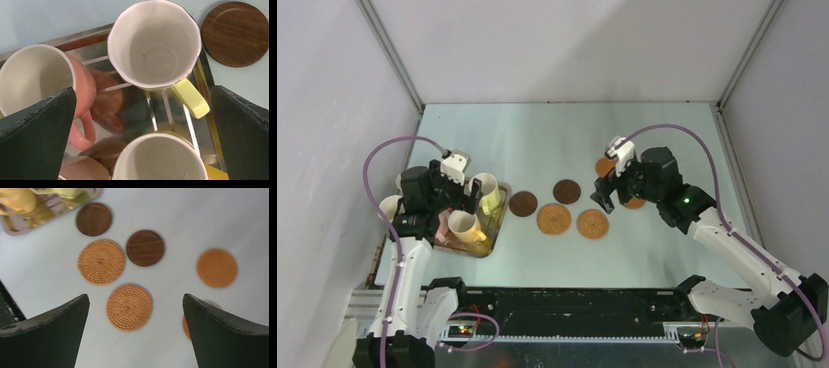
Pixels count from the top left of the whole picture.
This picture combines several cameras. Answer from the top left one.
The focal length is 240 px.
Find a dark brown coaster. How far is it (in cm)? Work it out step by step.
Pixel: (236, 33)
Opposite edges: (225, 2), (247, 65)
Span in pixels = √((247 - 225)² + (65 - 2)²) = 67 px
Actual span ≈ 9.0 cm
Distance from the camera = focal length × actual span / span in pixels = 240 × 9.0 / 67 = 32.2 cm
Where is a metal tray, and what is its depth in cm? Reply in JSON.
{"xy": [74, 40], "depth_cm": 33.7}
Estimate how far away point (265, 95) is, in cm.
30.1
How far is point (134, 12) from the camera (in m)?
0.23
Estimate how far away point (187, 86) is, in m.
0.22
